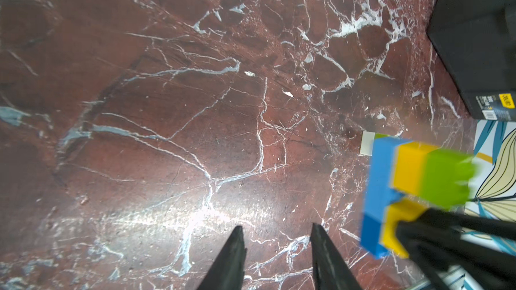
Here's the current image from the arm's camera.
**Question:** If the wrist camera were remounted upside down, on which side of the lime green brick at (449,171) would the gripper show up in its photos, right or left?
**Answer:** right

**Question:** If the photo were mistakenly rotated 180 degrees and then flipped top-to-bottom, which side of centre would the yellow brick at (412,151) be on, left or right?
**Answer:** left

